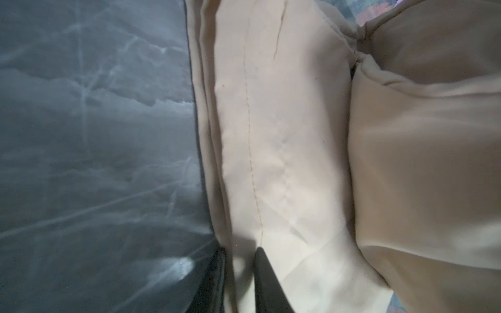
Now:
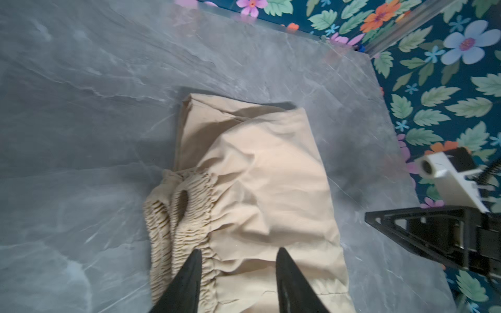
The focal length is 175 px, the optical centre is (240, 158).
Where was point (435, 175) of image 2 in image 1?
out of view
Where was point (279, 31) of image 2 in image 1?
out of view
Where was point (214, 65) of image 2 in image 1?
out of view
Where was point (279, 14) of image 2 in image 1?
out of view
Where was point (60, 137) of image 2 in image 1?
out of view
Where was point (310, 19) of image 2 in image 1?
out of view
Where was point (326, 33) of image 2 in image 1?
out of view
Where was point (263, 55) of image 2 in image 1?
out of view
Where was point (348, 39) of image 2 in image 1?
out of view
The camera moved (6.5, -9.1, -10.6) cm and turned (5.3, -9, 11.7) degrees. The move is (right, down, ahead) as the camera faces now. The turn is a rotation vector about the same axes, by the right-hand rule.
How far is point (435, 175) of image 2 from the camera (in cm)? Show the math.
Match in image 1: out of view, so can't triangulate
Estimated depth: about 24.4 cm
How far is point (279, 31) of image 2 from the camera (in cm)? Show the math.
Match in image 1: out of view, so can't triangulate
Estimated depth: about 37.5 cm
